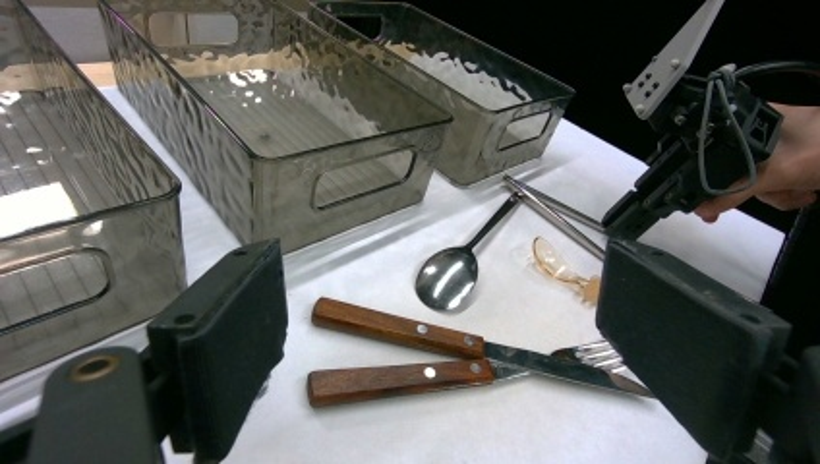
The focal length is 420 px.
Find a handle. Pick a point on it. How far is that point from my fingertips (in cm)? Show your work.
Where the fingertips would meet: pixel (445, 260), depth: about 11.4 cm
Handle: pixel (360, 383), depth: about 20.5 cm
Ahead = object depth - fingertip depth = 20.5 - 11.4 = 9.1 cm
Right of the fingertips: about -3.3 cm
Down from the fingertips: about 6.6 cm
Total distance = sqrt(ahead^2 + right^2 + down^2) = sqrt(9.1^2 + (-3.3)^2 + 6.6^2) = 11.7 cm
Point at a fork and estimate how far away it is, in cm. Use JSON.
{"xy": [596, 352], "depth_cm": 26.7}
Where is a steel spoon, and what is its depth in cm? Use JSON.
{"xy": [447, 273], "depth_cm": 27.8}
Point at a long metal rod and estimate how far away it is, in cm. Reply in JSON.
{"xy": [550, 215], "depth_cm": 38.0}
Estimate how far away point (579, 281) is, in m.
0.311
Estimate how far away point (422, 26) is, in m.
0.531
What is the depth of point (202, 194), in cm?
28.7
